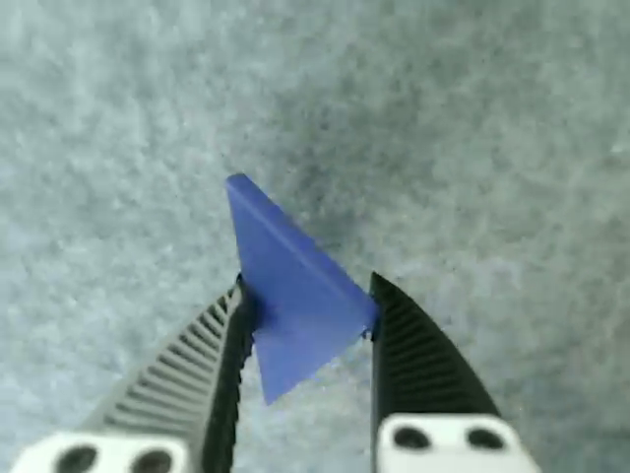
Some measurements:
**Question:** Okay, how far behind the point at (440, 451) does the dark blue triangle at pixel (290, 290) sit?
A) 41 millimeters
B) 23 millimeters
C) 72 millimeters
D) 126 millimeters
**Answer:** A

